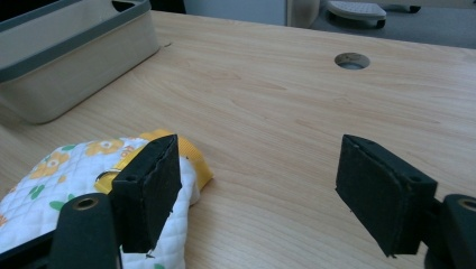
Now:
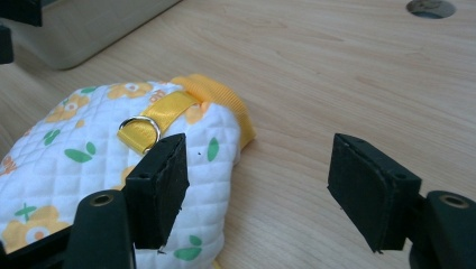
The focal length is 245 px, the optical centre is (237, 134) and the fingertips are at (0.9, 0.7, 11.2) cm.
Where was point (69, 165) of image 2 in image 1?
[53, 214]
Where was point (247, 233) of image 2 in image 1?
[207, 260]
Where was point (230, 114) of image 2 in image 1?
[187, 162]
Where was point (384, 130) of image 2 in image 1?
[316, 164]
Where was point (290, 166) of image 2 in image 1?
[242, 199]
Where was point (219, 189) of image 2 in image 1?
[178, 224]
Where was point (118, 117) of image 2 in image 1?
[95, 171]
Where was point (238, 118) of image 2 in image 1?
[195, 164]
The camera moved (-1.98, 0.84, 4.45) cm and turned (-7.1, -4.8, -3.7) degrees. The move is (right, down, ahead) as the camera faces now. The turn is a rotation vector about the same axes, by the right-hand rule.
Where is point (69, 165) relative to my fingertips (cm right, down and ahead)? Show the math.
In image 1: (53, 214)
Lens distortion: small
With the camera's turn undone = (53, 214) rotated by (7.1, 4.8, 3.7) degrees = (84, 168)
Parallax in x = 84 − 69 = 15 px
Pixels from centre = 84 − 237 = -153 px
Depth = (focal length × move right − pixels from centre × move ahead) / parallax = (245 × (-1.98) − (-153) × 4.45) / 15 = (-485.1 − (-680.85)) / 15 = 195.75 / 15 = 13.1 cm
Right of the camera = (x − centre x) × depth / focal length = (69 − 237) × 13.1 / 245 = -9.0 cm
Down from the camera = (y − centre y) × depth / focal length = (165 − 134) × 13.1 / 245 = 1.7 cm
Offset = (right, down, depth) − fingertips = (-9.0, 1.7, 13.1) − (0.9, 0.7, 11.2) = (-9.9, 1.0, 1.9) cm
Between the fingers? no
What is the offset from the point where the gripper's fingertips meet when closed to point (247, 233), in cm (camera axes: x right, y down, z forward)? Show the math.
In image 1: (207, 260)
Lens distortion: small
With the camera's turn undone = (207, 260) rotated by (7.1, 4.8, 3.7) degrees = (222, 222)
Parallax in x = 222 − 247 = -25 px
Pixels from centre = 222 − 237 = -15 px
Depth = (focal length × move right − pixels from centre × move ahead) / parallax = (245 × (-1.98) − (-15) × 4.45) / (-25) = (-485.1 − (-66.75)) / (-25) = -418.35 / (-25) = 16.7 cm
Right of the camera = (x − centre x) × depth / focal length = (247 − 237) × 16.7 / 245 = 0.7 cm
Down from the camera = (y − centre y) × depth / focal length = (233 − 134) × 16.7 / 245 = 6.7 cm
Offset = (right, down, depth) − fingertips = (0.7, 6.7, 16.7) − (0.9, 0.7, 11.2) = (-0.2, 6.0, 5.5) cm
Between the fingers? no
